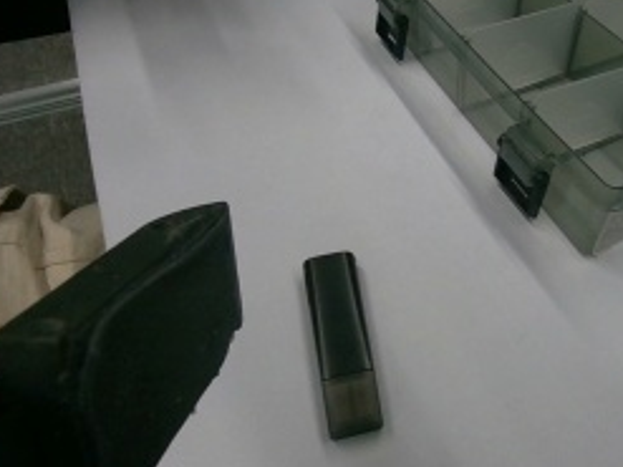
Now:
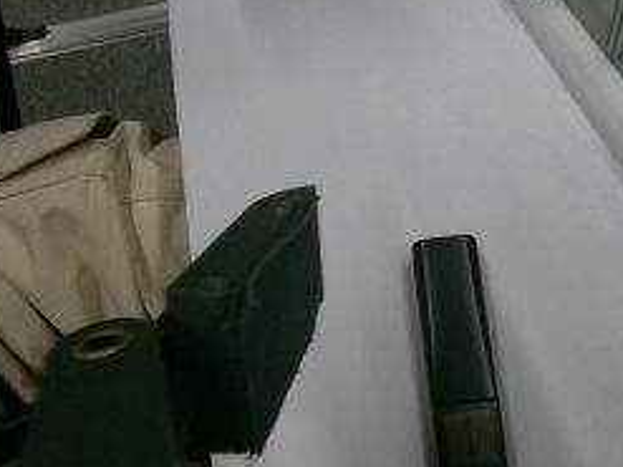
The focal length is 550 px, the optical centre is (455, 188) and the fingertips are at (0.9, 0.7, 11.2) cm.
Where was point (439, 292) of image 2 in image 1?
[325, 296]
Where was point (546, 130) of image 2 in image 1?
[411, 168]
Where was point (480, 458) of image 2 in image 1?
[360, 414]
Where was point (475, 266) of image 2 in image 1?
[353, 275]
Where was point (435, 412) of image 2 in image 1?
[324, 390]
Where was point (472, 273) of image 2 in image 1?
[351, 281]
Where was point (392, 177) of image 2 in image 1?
[286, 214]
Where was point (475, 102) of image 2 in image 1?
[353, 150]
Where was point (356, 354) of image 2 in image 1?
[263, 353]
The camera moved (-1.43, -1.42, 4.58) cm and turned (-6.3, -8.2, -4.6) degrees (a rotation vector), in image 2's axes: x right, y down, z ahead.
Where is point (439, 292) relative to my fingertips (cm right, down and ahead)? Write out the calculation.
Same point in image 1: (325, 296)
Lens distortion: small
Without the rotation = (325, 296) rotated by (6.3, 8.2, 4.6) degrees = (402, 225)
Shift in y = 225 - 292 = -67 px
Pixels from centre = 225 - 188 = 37 px
Depth = (focal length × move down - pixels from centre × move ahead) / shift = (550 × (-1.42) - 37 × 4.58) / (-67) = (-781 - 169.46) / (-67) = -950.46 / (-67) = 14.2 cm
Right of the camera = (x - centre x) × depth / focal length = (439 - 455) × 14.2 / 550 = -0.4 cm
Down from the camera = (y - centre y) × depth / focal length = (292 - 188) × 14.2 / 550 = 2.7 cm
Offset = (right, down, depth) - fingertips = (-0.4, 2.7, 14.2) - (0.9, 0.7, 11.2) = (-1.3, 2.0, 3.0) cm
Between the fingers? no
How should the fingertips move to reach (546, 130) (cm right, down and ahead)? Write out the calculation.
Same point in image 1: (411, 168)
Lens distortion: small
Without the rotation = (411, 168) rotated by (6.3, 8.2, 4.6) degrees = (494, 107)
Shift in x = 494 - 546 = -52 px
Pixels from centre = 494 - 455 = 39 px
Depth = (focal length × move right - pixels from centre × move ahead) / shift = (550 × (-1.43) - 39 × 4.58) / (-52) = (-786.5 - 178.62) / (-52) = -965.12 / (-52) = 18.6 cm
Right of the camera = (x - centre x) × depth / focal length = (546 - 455) × 18.6 / 550 = 3.1 cm
Down from the camera = (y - centre y) × depth / focal length = (130 - 188) × 18.6 / 550 = -2.0 cm
Offset = (right, down, depth) - fingertips = (3.1, -2.0, 18.6) - (0.9, 0.7, 11.2) = (2.2, -2.7, 7.4) cm
Between the fingers? no
